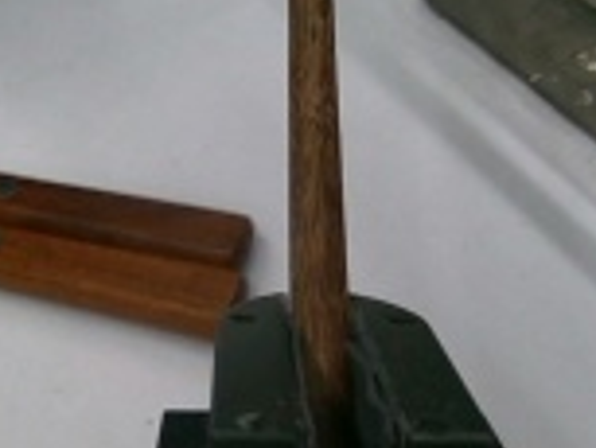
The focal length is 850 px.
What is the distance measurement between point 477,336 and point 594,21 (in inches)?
3.02

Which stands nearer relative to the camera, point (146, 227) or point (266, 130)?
point (146, 227)

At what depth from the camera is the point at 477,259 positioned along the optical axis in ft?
0.654

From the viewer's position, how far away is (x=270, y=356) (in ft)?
0.275

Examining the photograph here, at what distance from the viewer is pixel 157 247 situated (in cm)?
19.1

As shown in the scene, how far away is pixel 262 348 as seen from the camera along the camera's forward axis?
85 mm

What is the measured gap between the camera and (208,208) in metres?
0.197

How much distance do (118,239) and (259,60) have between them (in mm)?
77

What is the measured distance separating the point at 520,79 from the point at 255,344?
16.9 cm

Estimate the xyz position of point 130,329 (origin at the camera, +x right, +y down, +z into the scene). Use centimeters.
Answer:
(-3.8, 2.4, 19.0)

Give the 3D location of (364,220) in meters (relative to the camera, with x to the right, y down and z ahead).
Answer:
(0.015, 0.000, 0.207)

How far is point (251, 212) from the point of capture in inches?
8.25

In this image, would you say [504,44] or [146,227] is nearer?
[146,227]

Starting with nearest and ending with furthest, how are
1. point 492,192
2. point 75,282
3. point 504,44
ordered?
point 75,282 < point 492,192 < point 504,44

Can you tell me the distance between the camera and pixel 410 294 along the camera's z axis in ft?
0.637

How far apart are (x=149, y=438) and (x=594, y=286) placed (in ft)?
0.340

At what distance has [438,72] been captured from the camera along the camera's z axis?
0.239 m
